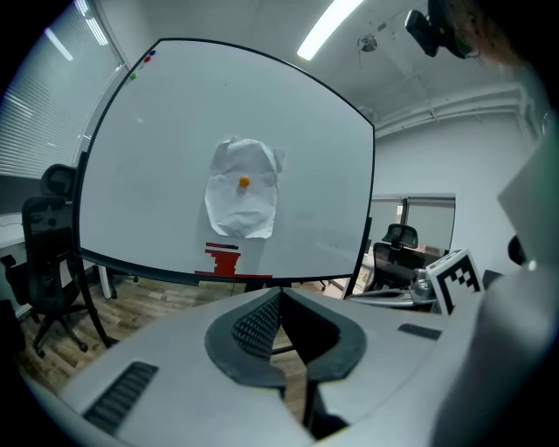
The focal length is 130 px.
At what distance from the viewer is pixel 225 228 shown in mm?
354

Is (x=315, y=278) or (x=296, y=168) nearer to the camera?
(x=296, y=168)

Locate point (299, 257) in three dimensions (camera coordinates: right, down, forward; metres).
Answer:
(0.071, 0.123, 0.470)

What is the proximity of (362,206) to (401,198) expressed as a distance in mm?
1882

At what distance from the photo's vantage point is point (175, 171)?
0.289 metres

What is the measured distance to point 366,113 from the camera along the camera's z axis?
176.3 cm

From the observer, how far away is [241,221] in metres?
0.370

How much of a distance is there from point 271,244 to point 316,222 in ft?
0.626

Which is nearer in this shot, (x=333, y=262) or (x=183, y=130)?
(x=183, y=130)

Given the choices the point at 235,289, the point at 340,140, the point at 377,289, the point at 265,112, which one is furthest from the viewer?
the point at 235,289

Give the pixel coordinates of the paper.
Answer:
[243, 189]

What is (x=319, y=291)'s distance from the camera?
2048 millimetres

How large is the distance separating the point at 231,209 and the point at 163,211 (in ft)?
0.620

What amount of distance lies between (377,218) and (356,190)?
80.36 inches

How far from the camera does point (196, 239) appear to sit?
0.332 m

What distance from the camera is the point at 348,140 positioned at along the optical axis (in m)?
0.515

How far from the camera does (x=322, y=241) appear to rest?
19.94 inches

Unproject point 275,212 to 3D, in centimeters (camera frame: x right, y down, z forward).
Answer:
(-1.3, -3.4, 41.4)
